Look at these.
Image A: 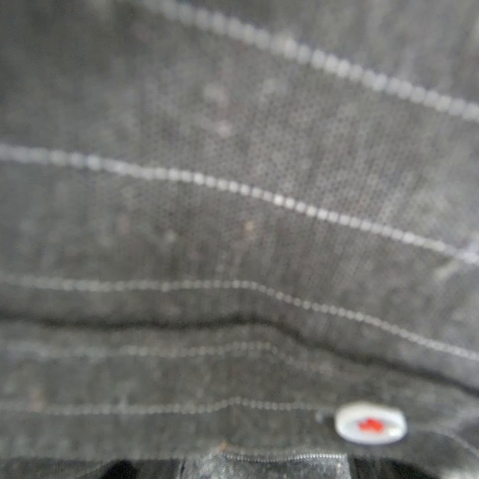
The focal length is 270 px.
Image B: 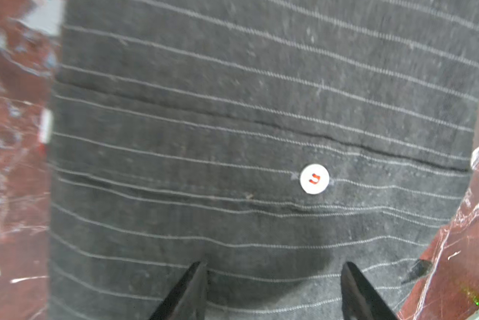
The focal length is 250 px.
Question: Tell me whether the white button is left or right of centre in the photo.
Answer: Right

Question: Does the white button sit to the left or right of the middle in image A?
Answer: Right

